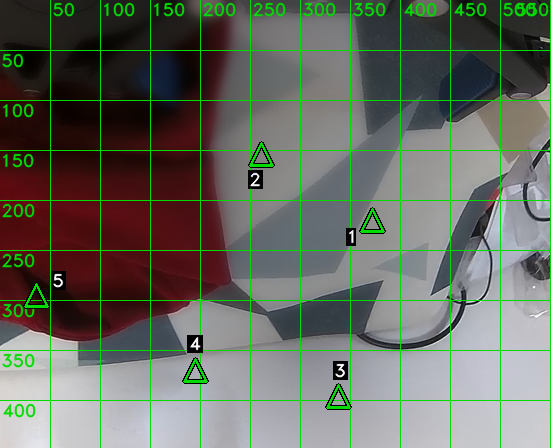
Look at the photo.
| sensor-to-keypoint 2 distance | 19 cm |
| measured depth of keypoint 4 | 35 cm |
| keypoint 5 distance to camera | 20 cm |
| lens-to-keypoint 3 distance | 35 cm |
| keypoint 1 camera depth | 27 cm |
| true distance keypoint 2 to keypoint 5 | 16 cm |
